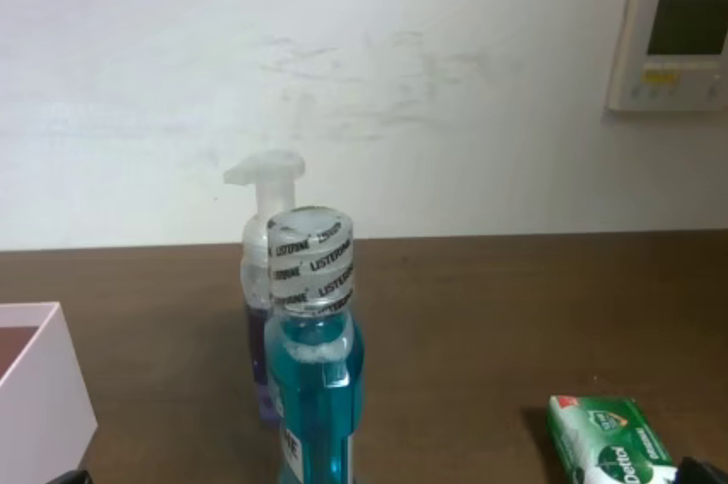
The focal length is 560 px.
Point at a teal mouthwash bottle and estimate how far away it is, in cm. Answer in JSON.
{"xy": [312, 333], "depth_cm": 20.4}
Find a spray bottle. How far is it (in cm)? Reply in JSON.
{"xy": [271, 171], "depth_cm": 58.4}
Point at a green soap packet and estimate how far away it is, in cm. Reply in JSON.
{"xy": [619, 467], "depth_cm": 28.9}
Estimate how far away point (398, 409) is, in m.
0.376
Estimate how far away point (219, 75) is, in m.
0.543
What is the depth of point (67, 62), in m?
0.523
